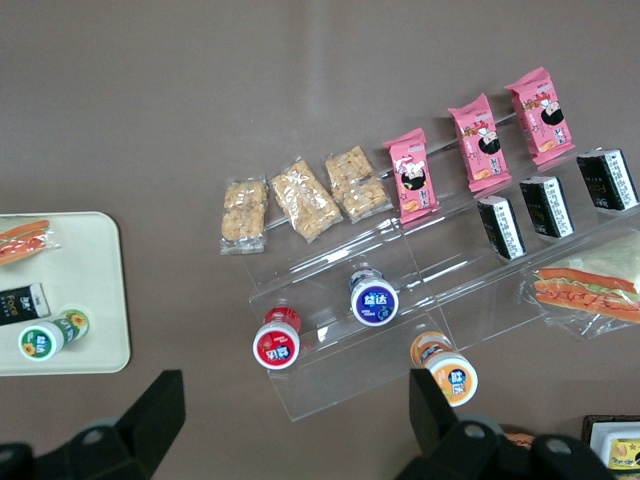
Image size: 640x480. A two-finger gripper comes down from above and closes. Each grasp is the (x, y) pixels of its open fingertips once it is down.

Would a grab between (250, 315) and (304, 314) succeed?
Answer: No

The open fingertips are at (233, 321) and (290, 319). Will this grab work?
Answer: No

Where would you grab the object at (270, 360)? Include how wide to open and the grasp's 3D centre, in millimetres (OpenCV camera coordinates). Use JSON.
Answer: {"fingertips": [[249, 330], [307, 347]], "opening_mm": 77, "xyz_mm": [-58, 125, 488]}

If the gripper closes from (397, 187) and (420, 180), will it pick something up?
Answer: No

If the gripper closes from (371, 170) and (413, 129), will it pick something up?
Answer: No

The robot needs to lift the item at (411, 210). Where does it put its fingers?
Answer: [[386, 191], [432, 176]]

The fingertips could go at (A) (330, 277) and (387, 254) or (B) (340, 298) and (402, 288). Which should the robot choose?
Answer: B

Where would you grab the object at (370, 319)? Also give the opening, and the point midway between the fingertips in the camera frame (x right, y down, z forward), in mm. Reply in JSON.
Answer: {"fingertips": [[344, 308], [400, 285]], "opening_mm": 76, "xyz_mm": [59, 70, 480]}

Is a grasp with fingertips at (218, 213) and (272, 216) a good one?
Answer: Yes

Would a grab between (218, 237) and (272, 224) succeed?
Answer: Yes

